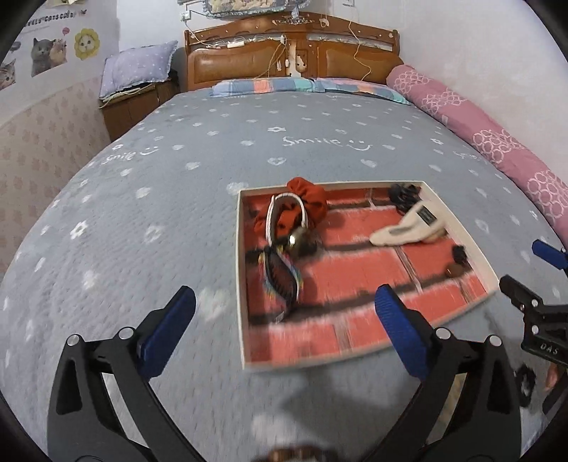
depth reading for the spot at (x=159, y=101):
121.8 cm
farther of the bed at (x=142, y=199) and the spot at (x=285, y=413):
the bed at (x=142, y=199)
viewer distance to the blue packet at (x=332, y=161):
no blue packet in this image
